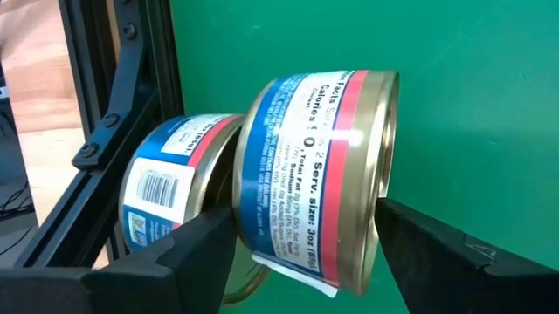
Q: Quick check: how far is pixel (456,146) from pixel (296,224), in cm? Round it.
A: Approximately 10 cm.
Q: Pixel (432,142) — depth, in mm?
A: Roughly 140 mm from the viewpoint.
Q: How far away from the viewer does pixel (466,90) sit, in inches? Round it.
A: Maybe 5 in.
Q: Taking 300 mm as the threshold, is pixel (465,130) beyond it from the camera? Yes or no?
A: no
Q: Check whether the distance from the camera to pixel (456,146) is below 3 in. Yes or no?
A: no
